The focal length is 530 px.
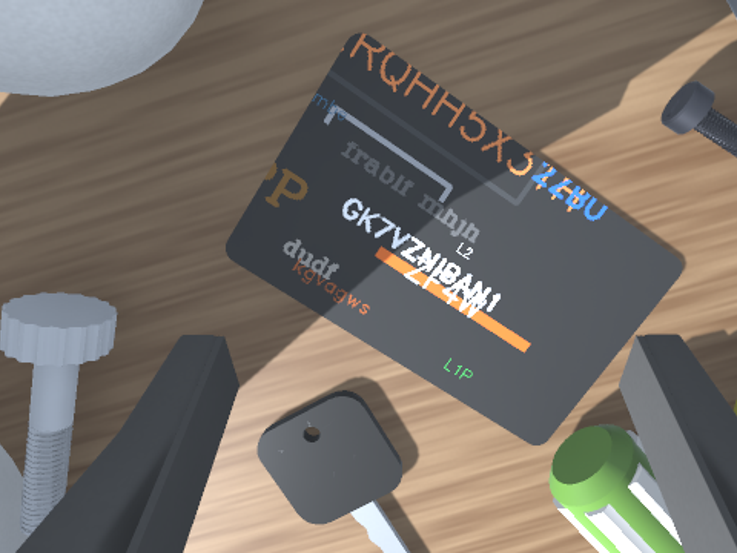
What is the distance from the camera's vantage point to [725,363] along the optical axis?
11.5 cm

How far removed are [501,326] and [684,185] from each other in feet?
0.161

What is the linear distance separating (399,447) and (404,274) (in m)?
0.043

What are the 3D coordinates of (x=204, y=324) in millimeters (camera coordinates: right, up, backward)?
(-36, -11, -120)

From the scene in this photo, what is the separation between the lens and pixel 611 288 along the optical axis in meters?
0.112

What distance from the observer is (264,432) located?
0.124 meters

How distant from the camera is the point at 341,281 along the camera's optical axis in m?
0.115

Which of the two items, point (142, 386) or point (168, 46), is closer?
point (168, 46)

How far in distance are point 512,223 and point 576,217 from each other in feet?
0.045

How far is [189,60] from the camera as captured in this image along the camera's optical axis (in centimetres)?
10.7

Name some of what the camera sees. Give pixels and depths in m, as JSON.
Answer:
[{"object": "key", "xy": [335, 464], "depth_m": 0.123}, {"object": "card", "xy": [449, 245], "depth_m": 0.112}, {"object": "bolt", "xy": [710, 123], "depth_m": 0.097}]

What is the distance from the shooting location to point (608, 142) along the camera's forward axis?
105 millimetres

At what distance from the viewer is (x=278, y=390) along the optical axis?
12.3cm

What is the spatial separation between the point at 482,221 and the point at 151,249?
0.233 feet

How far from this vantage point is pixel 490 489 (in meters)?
0.126

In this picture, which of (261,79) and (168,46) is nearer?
(168,46)

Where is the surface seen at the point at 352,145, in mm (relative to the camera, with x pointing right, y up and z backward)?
(-3, 27, -108)
